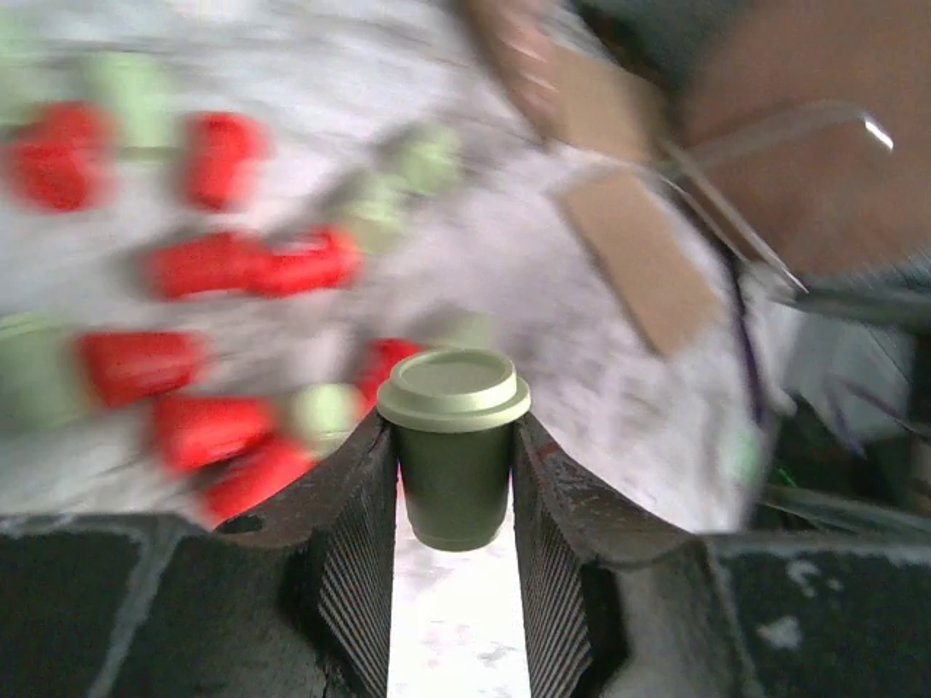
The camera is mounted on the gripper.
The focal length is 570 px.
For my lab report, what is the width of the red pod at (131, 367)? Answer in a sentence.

The real-world width of the red pod at (131, 367) is close to 27 millimetres.

